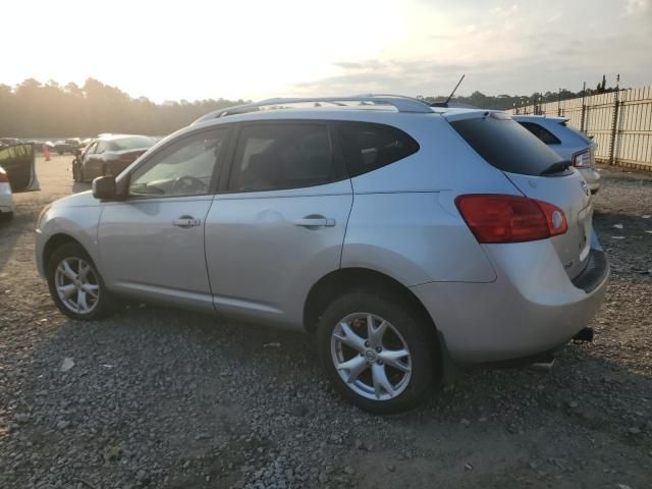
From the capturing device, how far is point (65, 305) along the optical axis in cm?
485

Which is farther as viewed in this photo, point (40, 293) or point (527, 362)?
point (40, 293)

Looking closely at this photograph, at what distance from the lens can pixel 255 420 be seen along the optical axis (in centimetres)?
323

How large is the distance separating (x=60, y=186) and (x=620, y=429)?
1770 centimetres

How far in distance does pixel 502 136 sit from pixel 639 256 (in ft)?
13.9

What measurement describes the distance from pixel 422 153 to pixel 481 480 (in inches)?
66.3

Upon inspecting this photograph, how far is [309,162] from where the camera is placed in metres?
3.41

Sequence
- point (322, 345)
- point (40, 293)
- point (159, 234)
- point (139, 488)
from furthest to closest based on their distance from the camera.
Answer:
point (40, 293)
point (159, 234)
point (322, 345)
point (139, 488)

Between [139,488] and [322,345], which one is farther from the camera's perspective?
[322,345]

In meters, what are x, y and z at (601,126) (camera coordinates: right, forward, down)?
(9.55, 19.03, -4.08)

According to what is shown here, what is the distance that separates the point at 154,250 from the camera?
160 inches

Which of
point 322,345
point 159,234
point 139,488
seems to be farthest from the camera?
point 159,234

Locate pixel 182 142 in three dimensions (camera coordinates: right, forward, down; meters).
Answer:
(-1.07, 4.09, -0.76)

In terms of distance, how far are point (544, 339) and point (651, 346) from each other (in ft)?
5.69

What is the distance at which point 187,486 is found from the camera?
267cm

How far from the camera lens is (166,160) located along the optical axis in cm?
418

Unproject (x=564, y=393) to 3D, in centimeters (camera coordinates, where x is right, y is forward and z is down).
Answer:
(147, 339, 92)

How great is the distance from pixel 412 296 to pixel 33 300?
167 inches

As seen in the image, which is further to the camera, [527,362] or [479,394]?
[479,394]

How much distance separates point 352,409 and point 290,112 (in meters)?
1.92

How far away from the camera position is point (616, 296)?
5047 millimetres

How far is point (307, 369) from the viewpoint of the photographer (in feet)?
12.6

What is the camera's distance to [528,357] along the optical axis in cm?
283
